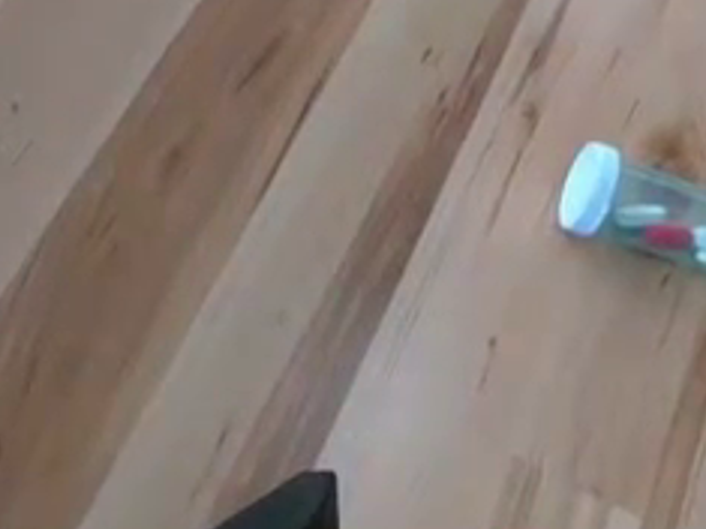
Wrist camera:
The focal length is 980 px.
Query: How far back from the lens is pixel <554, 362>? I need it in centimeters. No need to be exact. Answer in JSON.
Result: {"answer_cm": 27}
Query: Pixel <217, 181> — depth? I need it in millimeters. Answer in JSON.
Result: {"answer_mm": 275}
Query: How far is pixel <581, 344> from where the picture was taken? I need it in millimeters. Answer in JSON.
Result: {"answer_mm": 275}
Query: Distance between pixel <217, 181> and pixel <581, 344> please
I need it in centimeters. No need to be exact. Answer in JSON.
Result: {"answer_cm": 11}
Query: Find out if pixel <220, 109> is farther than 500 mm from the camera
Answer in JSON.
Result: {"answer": false}
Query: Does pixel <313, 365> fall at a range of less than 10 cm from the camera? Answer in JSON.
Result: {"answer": false}
